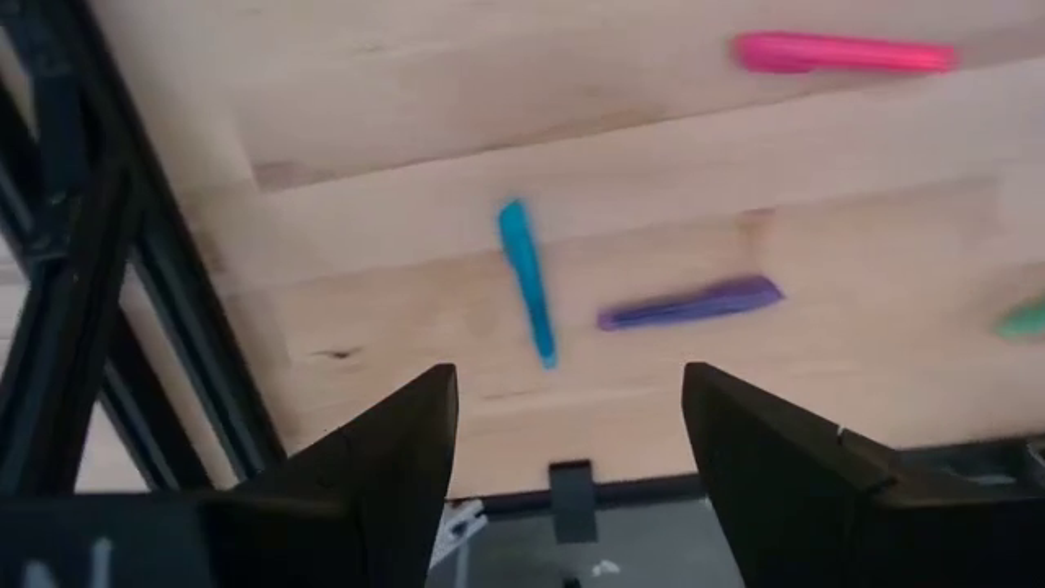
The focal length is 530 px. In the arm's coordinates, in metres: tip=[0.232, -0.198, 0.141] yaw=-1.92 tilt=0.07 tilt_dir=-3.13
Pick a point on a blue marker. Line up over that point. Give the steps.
Blue marker: at (513, 219)
Going straight down, the gripper lands at: (541, 208)
Error right in the picture ≈ -0.013 m
Error up in the picture ≈ -0.005 m
Picture right, in the arm's axes = (cos(yaw), sin(yaw)) = (cos(-1.92), sin(-1.92)) = (-0.342, -0.940)
Picture up, in the arm's axes = (-sin(yaw), cos(yaw)) = (0.940, -0.342)
Move = error right × picture right + error up × picture up = -0.013 × (-0.342, -0.940) + (-0.005) × (0.940, -0.342) = (0.000, 0.014) m
Target = tip + move = (0.232, -0.198) + (0.000, 0.014) = (0.232, -0.184) m
Length of the move = √(0.000² + 0.014²) = 0.014 m
Lined up before the move (within 0.02 m)? 0.014 < 0.02, so yes
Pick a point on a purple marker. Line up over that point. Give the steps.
Purple marker: at (748, 293)
Going straight down, the gripper lands at: (541, 208)
Error right in the picture ≈ 0.099 m
Error up in the picture ≈ -0.039 m
Picture right, in the arm's axes = (cos(yaw), sin(yaw)) = (cos(-1.92), sin(-1.92)) = (-0.342, -0.940)
Picture up, in the arm's axes = (-sin(yaw), cos(yaw)) = (0.940, -0.342)
Move = error right × picture right + error up × picture up = 0.099 × (-0.342, -0.940) + (-0.039) × (0.940, -0.342) = (-0.071, -0.080) m
Target = tip + move = (0.232, -0.198) + (-0.071, -0.080) = (0.161, -0.278) m
Length of the move = √((-0.071)² + (-0.080)²) = 0.107 m
Lined up before the move (within 0.02 m)? 0.107 ≥ 0.02, so no
